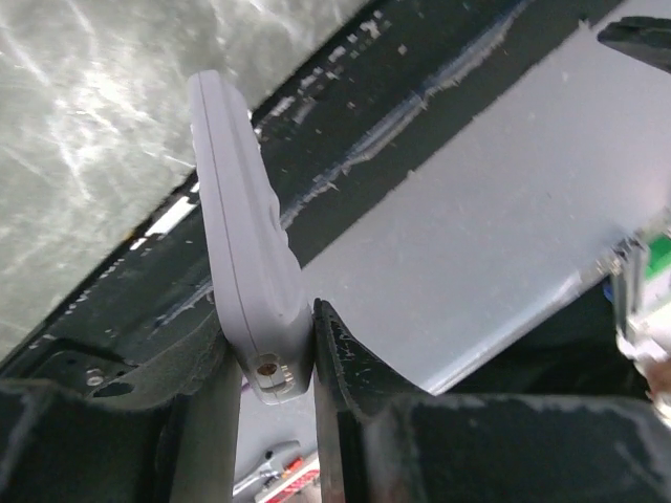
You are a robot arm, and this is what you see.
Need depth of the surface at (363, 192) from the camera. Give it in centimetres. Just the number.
31.9
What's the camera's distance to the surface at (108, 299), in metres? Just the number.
0.284
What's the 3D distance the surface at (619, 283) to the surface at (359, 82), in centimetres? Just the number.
62.1
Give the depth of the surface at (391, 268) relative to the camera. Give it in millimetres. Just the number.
404
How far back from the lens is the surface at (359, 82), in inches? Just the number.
10.3
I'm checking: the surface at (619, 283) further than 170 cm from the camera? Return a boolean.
False
